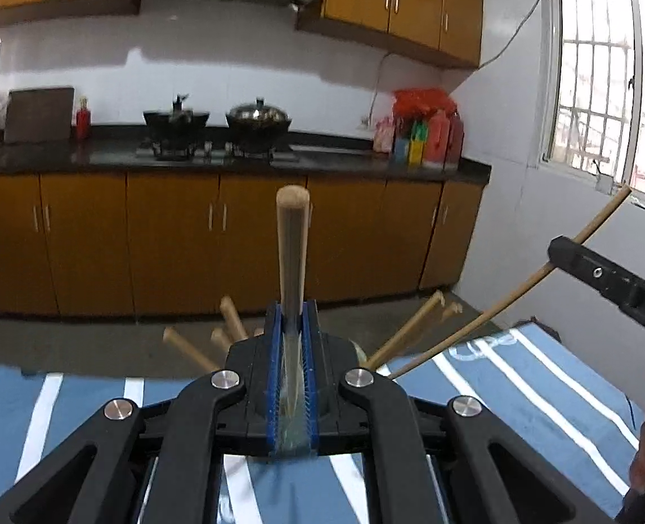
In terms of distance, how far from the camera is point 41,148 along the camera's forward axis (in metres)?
1.166

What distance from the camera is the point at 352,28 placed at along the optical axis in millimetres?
1500

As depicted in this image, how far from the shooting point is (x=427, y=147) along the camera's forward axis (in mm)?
1954

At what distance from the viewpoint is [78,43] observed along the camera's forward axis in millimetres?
1188

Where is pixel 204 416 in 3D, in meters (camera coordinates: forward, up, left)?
(0.063, -0.032, 0.023)

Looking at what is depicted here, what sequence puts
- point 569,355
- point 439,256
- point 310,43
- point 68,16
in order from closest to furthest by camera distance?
point 569,355
point 68,16
point 310,43
point 439,256

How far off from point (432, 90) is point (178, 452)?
2.412m

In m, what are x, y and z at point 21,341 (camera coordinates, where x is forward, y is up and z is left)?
(1.077, -0.404, 1.304)

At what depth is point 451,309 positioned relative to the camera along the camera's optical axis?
30.3cm

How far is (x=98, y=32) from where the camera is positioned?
121.4cm

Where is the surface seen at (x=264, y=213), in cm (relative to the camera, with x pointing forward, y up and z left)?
(145.6, 20.5, 24.5)

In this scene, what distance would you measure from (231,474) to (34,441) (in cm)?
25.8

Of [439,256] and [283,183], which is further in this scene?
[439,256]

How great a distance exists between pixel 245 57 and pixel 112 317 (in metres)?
1.517

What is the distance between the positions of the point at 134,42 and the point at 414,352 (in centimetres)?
212.7

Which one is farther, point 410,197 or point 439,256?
point 439,256

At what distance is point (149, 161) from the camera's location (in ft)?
3.940

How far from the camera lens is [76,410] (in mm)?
351

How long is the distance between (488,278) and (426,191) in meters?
0.719

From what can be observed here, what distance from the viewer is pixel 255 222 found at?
145.5 cm

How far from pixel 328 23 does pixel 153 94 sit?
3.234 ft

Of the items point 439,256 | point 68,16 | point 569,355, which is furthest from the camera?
point 439,256

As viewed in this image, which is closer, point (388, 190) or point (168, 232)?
point (168, 232)
